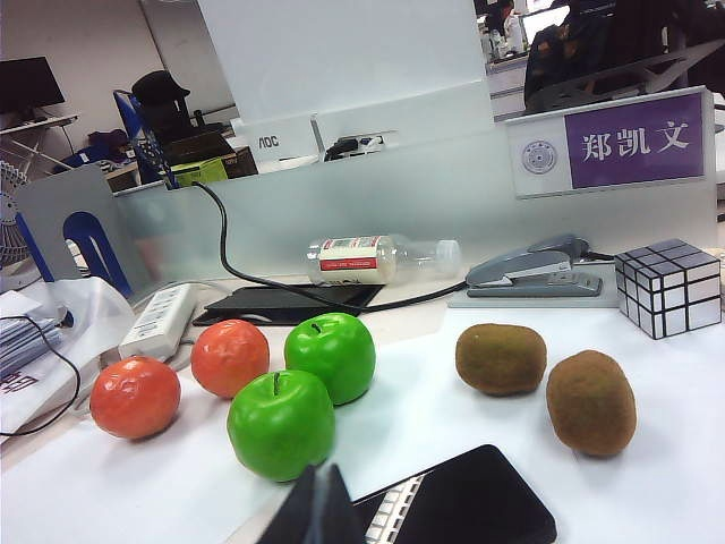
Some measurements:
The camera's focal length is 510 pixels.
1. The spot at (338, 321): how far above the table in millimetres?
68 millimetres.
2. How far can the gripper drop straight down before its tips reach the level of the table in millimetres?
208 millimetres.
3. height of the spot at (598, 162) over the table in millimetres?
106 millimetres.
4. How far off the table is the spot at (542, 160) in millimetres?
118 millimetres.
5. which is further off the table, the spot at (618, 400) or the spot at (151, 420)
The spot at (618, 400).
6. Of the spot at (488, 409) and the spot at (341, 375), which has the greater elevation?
The spot at (341, 375).
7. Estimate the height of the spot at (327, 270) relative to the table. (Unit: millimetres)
30 millimetres.
